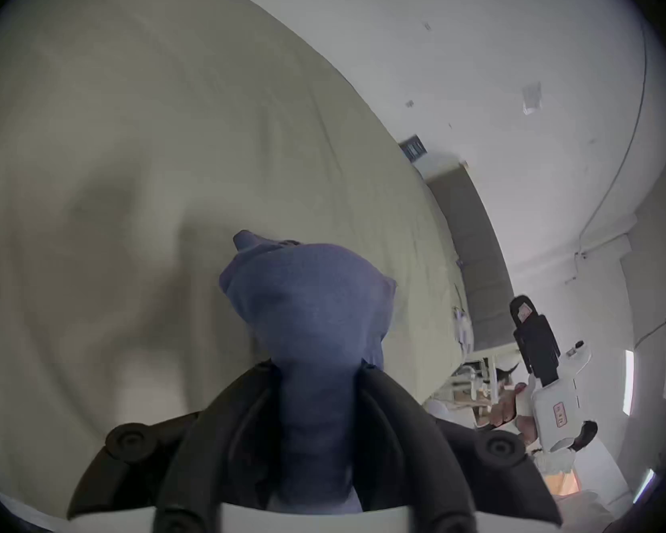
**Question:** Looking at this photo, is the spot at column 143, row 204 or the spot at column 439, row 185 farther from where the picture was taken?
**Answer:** spot at column 439, row 185

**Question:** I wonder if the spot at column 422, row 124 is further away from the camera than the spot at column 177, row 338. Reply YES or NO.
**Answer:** YES

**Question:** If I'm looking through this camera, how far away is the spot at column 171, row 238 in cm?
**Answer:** 11.1

